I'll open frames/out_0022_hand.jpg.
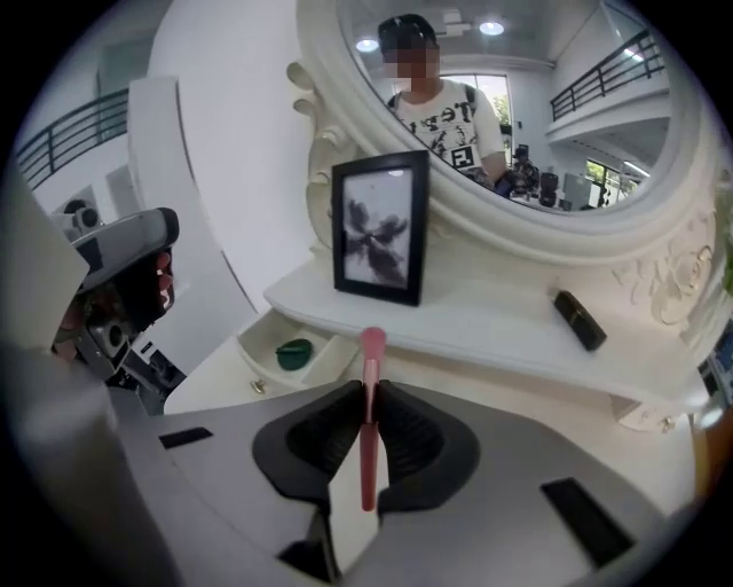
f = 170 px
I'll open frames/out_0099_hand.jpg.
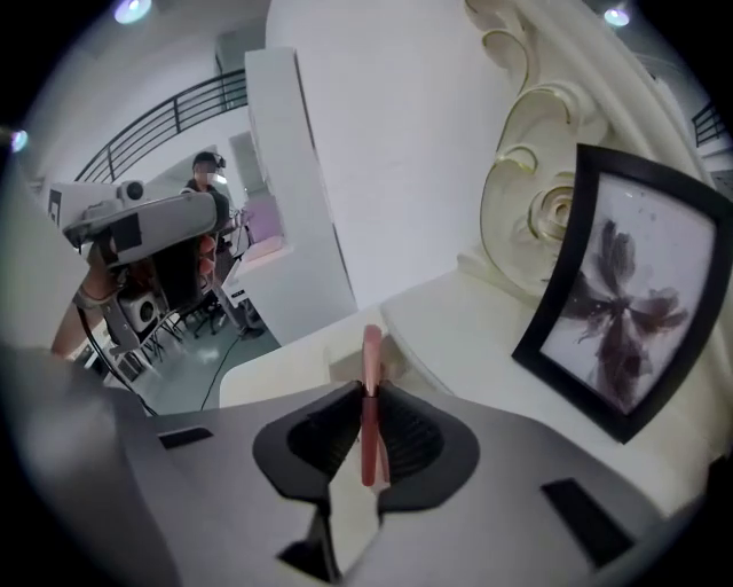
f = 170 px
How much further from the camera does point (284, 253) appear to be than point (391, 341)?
about 0.750 meters
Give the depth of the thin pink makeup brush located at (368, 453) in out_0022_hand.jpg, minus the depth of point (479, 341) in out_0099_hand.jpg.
-0.035 meters
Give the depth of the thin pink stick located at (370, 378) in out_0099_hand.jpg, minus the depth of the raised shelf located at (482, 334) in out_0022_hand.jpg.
-0.039 meters
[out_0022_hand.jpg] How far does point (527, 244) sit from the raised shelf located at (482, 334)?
about 0.109 meters
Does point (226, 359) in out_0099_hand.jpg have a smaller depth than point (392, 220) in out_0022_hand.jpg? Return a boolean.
false
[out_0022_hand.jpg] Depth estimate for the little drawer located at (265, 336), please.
about 0.249 meters
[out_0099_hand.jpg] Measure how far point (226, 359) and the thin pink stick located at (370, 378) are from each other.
about 2.273 meters
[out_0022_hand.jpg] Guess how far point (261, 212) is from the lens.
about 0.428 meters
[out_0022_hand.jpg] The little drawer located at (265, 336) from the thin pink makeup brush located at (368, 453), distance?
about 0.230 meters
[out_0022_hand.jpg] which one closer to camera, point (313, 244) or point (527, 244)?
point (527, 244)
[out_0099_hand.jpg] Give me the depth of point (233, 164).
about 1.802 meters
